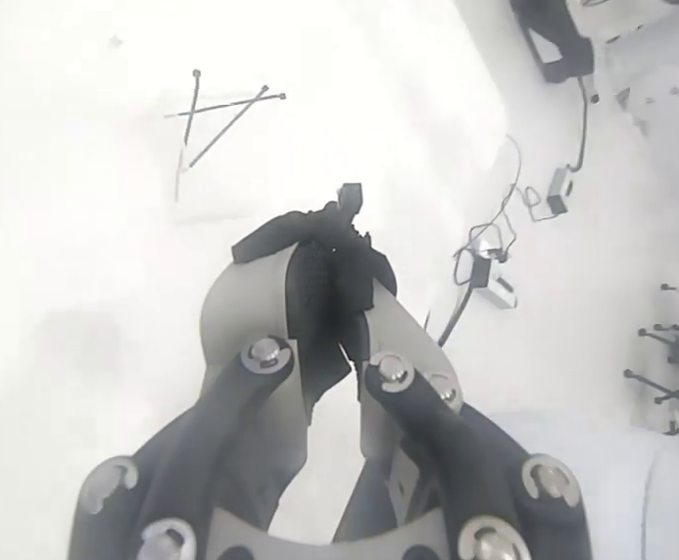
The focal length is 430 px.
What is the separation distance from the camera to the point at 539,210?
89.38 inches

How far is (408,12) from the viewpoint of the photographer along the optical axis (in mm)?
558

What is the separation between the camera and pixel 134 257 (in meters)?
0.316

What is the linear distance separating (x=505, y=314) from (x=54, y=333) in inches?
75.49

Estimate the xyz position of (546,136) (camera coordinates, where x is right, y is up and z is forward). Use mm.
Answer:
(1167, 822, 2418)

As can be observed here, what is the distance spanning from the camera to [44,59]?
0.286 meters

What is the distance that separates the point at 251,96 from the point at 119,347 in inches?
9.54

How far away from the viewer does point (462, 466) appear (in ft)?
0.241

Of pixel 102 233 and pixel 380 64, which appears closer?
pixel 102 233

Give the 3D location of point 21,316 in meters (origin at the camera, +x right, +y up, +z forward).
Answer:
(-0.196, -0.021, 0.271)

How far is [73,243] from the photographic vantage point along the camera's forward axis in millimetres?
291

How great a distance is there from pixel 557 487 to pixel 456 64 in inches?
26.39

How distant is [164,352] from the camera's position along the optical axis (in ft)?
1.071

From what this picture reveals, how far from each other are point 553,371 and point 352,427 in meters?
2.069

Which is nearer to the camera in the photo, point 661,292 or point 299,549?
point 299,549

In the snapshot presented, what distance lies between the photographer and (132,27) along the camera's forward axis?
12.77 inches

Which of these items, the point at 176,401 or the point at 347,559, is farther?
the point at 176,401
